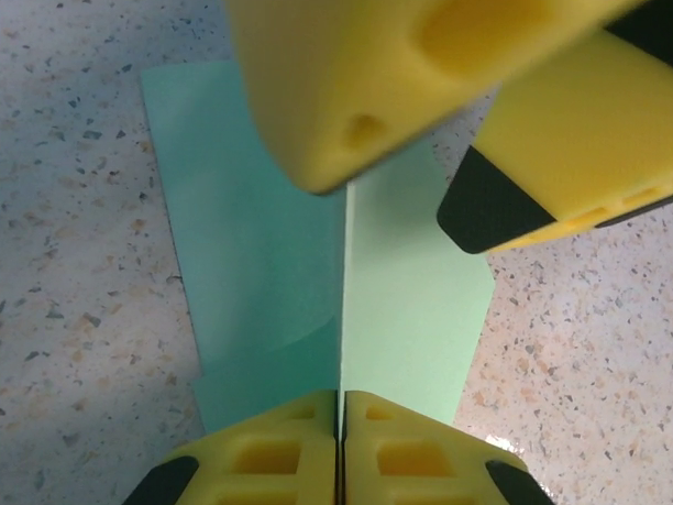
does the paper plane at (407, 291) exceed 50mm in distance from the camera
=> yes
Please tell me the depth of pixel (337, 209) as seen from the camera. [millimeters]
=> Roughly 138mm from the viewpoint.
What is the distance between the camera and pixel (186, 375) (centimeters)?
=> Looks like 10.7cm.
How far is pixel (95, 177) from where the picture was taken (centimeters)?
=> About 12.1cm from the camera.
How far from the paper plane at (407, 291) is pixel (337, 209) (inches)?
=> The distance is about 1.3in.
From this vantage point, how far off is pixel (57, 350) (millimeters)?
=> Approximately 101mm.
